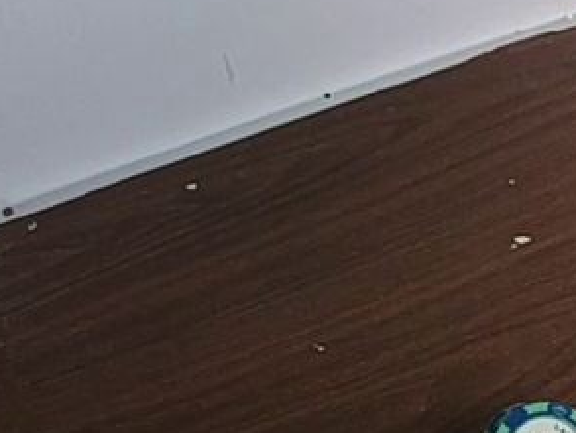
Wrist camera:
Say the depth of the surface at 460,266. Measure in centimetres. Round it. 35 cm.
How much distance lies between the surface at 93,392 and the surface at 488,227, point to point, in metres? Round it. 0.24 m.
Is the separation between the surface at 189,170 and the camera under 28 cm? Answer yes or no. No.
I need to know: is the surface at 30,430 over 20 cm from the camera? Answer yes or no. Yes.
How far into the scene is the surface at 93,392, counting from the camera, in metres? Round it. 0.33 m.
